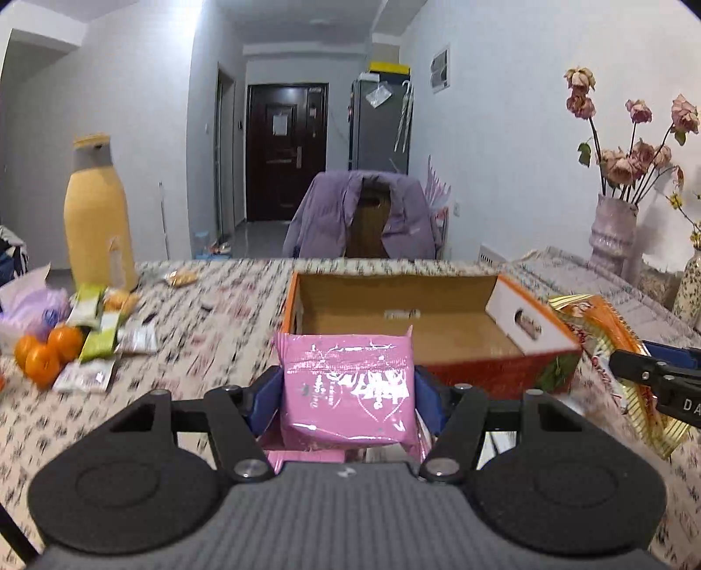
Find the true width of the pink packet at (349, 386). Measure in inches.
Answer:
2.2
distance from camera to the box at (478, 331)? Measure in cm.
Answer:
46.3
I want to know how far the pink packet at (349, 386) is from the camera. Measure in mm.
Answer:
136
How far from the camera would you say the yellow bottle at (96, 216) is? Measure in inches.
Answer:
17.2
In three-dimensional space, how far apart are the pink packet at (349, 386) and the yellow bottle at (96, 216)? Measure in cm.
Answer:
56.2
